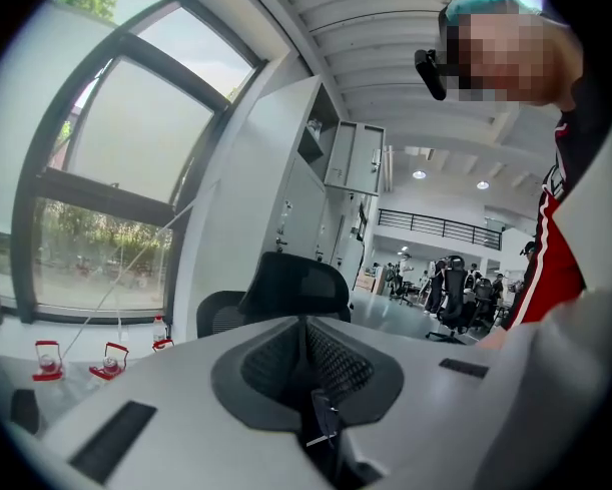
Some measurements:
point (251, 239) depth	451 mm
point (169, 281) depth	756 mm
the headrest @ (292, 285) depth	426 mm
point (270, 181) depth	454 mm
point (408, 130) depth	1369 mm
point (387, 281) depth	4702 mm
